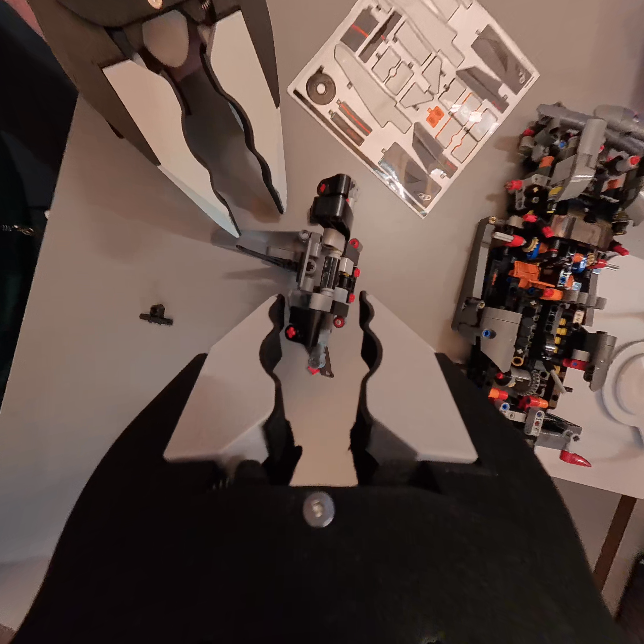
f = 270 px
<question>camera distance: the sub-assembly located at x=327, y=278 less than the black axle connector located at x=157, y=315? Reply YES or NO.</question>
<answer>YES</answer>
<question>camera distance: the surface at x=305, y=472 less than the surface at x=638, y=573? Reply YES or NO.</question>
<answer>YES</answer>
<question>camera distance: the surface at x=605, y=106 less than the surface at x=154, y=105? Reply YES or NO.</question>
<answer>NO</answer>
<question>Can you measure the sub-assembly located at x=327, y=278 to the large built car chassis located at x=540, y=278?</question>
<answer>about 213 mm</answer>
<question>Check: the large built car chassis located at x=540, y=278 nearer than 100 mm to camera? Reply YES or NO.</question>
<answer>NO</answer>
<question>Work out how far the surface at x=168, y=258 is from the camera's viewpoint.</question>
<answer>about 215 mm</answer>
<question>Find the distance between the surface at x=194, y=113 and the camera.</question>
<answer>about 208 mm</answer>
<question>What's the camera depth reading for the surface at x=525, y=184?</question>
<answer>about 223 mm</answer>
